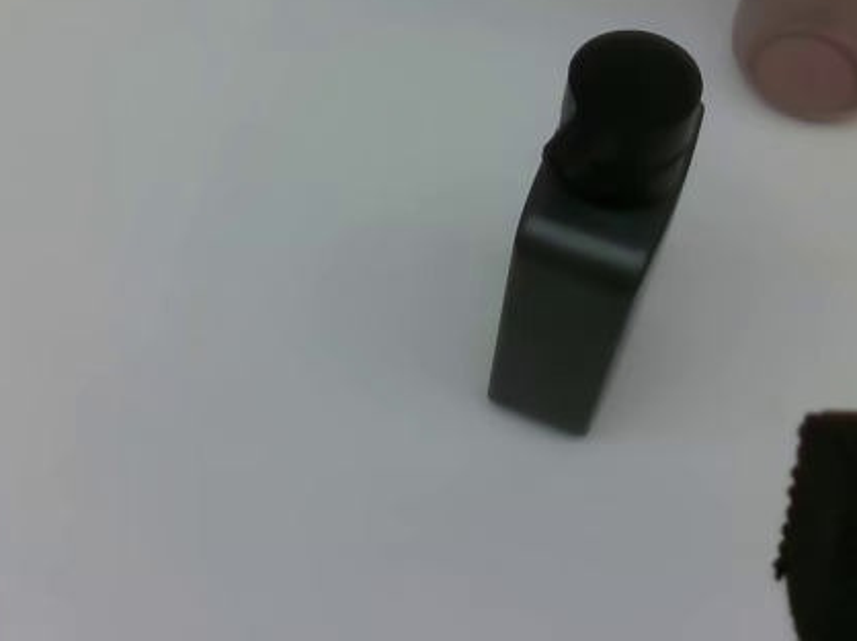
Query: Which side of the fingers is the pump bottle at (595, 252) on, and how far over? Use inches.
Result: Right: 2.3 in
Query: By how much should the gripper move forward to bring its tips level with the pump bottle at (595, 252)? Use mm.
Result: 175 mm
